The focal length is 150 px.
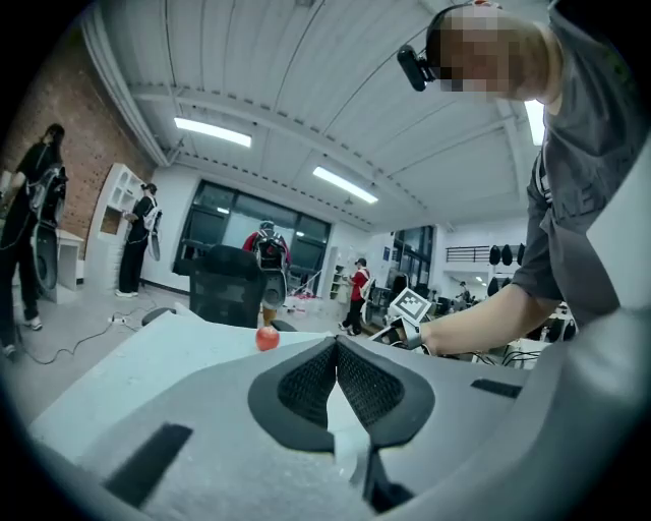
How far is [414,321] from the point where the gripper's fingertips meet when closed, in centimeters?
21.3

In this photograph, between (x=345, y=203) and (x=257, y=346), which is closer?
(x=257, y=346)

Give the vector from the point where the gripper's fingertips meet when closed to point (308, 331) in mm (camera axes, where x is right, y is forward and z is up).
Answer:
(-404, 2433, -1176)

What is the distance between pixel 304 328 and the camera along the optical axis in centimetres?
263.8

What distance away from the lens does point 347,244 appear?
170.73 inches

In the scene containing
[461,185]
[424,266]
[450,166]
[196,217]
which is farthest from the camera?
[424,266]

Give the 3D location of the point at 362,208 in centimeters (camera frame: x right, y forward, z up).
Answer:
(78.8, 372.8, 133.8)

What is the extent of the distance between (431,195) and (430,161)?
2.996ft

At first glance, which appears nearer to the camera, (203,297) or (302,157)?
(203,297)

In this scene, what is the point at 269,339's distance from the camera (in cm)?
42.5

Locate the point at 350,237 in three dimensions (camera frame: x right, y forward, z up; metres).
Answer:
(0.551, 4.388, 0.679)

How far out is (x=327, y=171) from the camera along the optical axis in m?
2.046

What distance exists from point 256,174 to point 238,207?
0.888m

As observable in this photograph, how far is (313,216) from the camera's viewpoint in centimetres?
413.8

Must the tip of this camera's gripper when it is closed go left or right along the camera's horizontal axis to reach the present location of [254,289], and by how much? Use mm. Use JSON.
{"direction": "left", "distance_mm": 515}

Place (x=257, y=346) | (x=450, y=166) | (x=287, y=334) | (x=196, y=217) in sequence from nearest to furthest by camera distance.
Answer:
(x=257, y=346) < (x=287, y=334) < (x=450, y=166) < (x=196, y=217)

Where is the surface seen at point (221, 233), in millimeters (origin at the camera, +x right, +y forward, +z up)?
(-2507, 3050, 629)

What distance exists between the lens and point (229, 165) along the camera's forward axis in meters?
2.671

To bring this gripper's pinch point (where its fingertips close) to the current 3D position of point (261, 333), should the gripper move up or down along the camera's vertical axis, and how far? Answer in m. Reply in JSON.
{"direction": "down", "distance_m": 0.173}

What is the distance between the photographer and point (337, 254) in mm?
3638

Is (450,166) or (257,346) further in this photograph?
(450,166)

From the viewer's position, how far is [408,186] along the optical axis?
2466 millimetres

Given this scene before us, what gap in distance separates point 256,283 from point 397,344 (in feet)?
3.101

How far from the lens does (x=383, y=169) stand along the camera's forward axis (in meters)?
2.218

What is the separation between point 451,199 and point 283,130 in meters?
3.053

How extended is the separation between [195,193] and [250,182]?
1353 mm

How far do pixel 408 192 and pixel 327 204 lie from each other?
2050 mm
